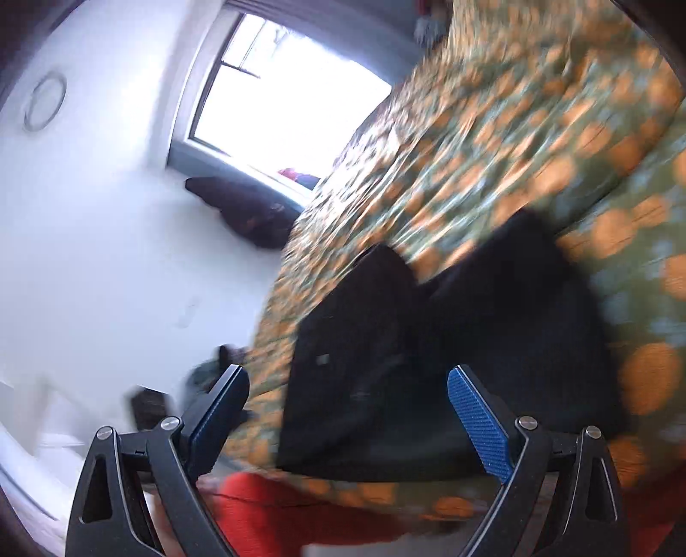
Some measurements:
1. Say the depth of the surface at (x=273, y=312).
Estimated at 0.96 metres.
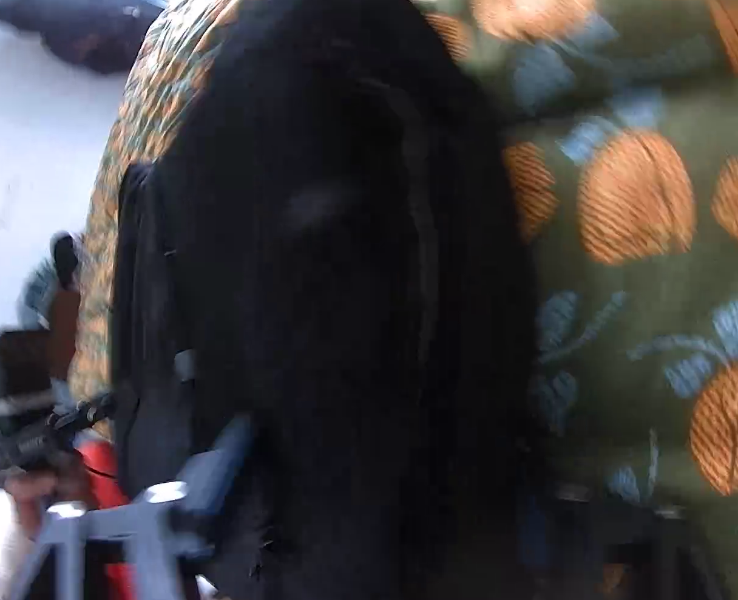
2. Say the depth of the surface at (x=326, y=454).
Estimated at 0.09 metres.
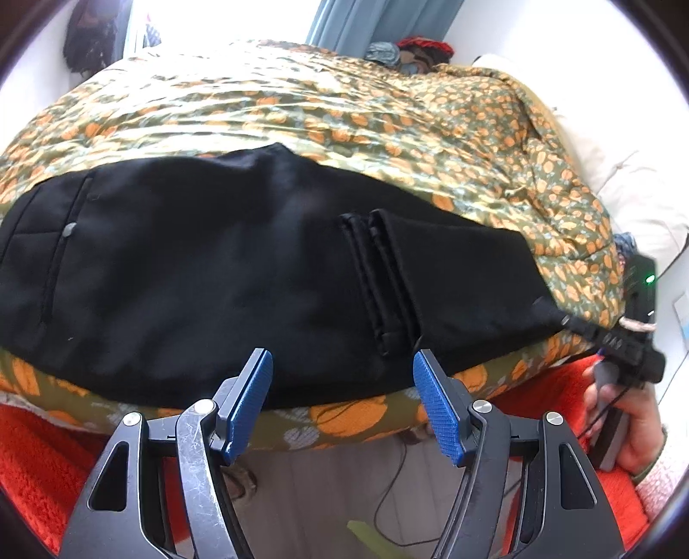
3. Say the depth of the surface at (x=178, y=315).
Estimated at 0.14 metres.
